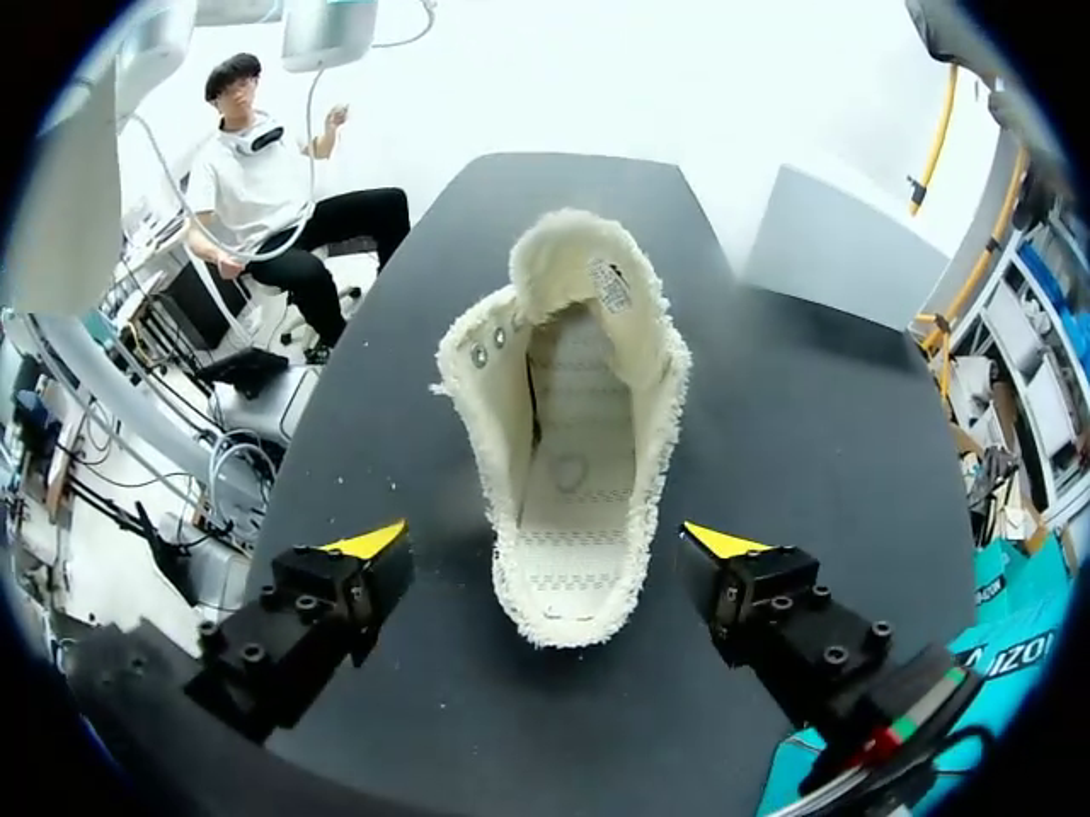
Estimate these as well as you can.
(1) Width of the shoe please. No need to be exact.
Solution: 9 centimeters.
